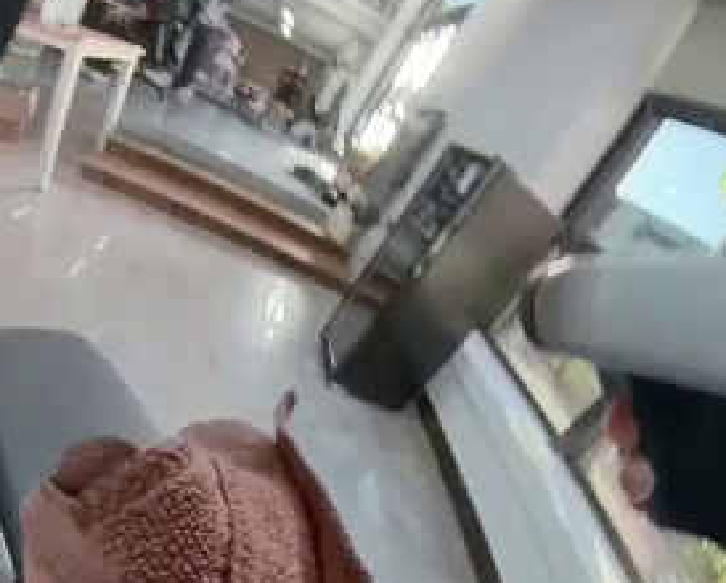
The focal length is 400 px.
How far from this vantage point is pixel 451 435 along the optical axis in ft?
5.545

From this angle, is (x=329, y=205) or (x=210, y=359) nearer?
(x=210, y=359)

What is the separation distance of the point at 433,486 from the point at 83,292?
1.588 meters

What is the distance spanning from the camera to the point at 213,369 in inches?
53.40

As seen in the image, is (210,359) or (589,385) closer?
(210,359)

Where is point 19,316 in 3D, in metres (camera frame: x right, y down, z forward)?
(-1.087, 0.030, 1.010)

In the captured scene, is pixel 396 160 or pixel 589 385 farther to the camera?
pixel 396 160

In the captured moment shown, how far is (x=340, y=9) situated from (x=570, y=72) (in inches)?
197.72

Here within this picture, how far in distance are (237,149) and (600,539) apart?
11.924 feet

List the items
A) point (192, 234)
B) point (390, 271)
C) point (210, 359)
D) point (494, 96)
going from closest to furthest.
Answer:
1. point (210, 359)
2. point (390, 271)
3. point (192, 234)
4. point (494, 96)

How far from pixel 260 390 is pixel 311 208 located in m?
1.933

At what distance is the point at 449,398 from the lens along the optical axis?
5.969ft

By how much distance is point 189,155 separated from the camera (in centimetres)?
273.5

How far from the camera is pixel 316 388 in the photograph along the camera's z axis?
162.8 centimetres

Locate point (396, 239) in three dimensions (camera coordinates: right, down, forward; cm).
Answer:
(14.1, -22.0, 174.1)

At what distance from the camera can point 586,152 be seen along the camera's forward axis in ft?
6.636

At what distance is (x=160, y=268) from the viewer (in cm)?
170.3

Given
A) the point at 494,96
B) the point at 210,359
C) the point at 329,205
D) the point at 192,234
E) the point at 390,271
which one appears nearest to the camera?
the point at 210,359

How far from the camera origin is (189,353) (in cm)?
135.1

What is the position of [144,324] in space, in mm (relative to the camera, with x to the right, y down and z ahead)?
(-798, 99, 1335)

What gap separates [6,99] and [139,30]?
2035mm

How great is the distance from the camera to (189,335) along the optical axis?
4.715ft

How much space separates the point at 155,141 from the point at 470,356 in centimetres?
252.3
